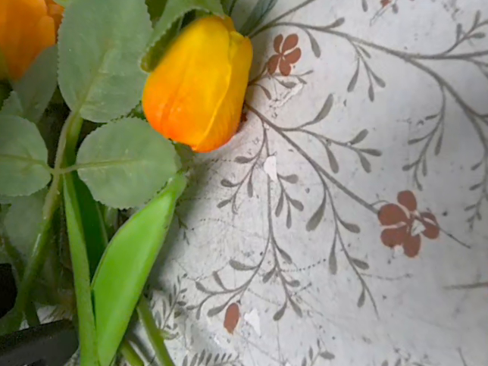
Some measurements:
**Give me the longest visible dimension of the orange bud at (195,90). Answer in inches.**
2

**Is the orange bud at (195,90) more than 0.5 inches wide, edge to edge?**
yes

